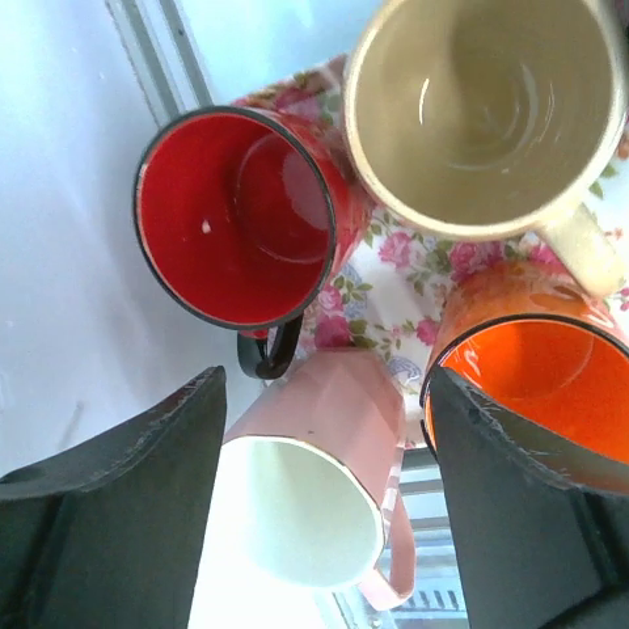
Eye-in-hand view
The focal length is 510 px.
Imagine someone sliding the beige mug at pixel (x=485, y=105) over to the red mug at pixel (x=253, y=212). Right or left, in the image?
left
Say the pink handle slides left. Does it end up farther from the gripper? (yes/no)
no
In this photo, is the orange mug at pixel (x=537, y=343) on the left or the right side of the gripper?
right
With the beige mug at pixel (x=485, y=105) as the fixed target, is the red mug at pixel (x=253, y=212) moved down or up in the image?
up
